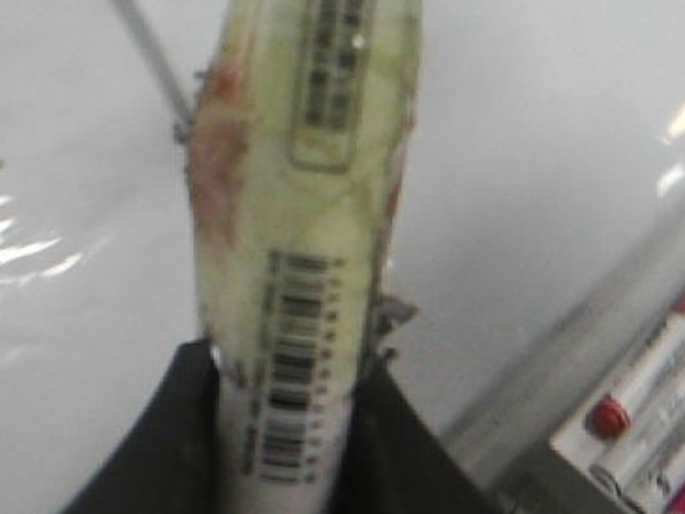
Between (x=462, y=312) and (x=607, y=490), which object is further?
(x=607, y=490)

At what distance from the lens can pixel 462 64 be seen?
0.826ft

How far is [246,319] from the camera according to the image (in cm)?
8.7

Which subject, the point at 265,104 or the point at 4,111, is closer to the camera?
the point at 265,104

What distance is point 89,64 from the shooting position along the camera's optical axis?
184mm

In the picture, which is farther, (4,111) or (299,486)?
(4,111)

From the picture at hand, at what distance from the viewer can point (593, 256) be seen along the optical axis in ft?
0.904

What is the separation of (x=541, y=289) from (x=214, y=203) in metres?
0.183

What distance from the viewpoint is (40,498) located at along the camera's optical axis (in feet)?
0.562

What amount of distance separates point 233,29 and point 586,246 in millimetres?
204

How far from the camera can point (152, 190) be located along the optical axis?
19.0cm

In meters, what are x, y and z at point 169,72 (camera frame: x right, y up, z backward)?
(-0.037, 0.040, -0.194)

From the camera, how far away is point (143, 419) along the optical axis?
9.2 cm

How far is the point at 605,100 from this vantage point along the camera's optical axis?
288 millimetres

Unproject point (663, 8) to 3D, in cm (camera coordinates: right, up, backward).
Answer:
(10.9, 8.5, -31.7)

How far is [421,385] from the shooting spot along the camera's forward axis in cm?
22.9

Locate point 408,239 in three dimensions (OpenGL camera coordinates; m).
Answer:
(0.016, 0.005, -0.232)

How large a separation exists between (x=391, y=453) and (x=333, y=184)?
26 millimetres

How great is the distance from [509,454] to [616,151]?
0.104m

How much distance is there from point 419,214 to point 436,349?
1.31 inches

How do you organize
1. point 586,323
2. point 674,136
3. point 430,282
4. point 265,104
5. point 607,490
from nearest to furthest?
point 265,104, point 430,282, point 586,323, point 674,136, point 607,490

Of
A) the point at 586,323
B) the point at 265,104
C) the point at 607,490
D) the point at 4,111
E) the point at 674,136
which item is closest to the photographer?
the point at 265,104
